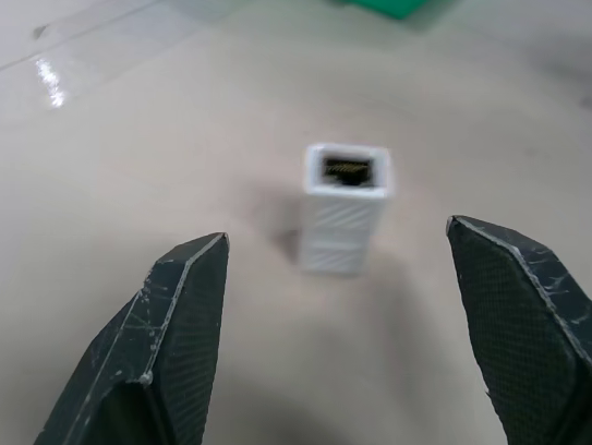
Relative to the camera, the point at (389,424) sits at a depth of 0.093m.
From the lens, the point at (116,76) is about 0.185m away.
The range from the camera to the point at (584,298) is 0.064m.
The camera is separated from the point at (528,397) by 0.068m.
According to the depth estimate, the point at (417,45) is 0.208m from the camera.
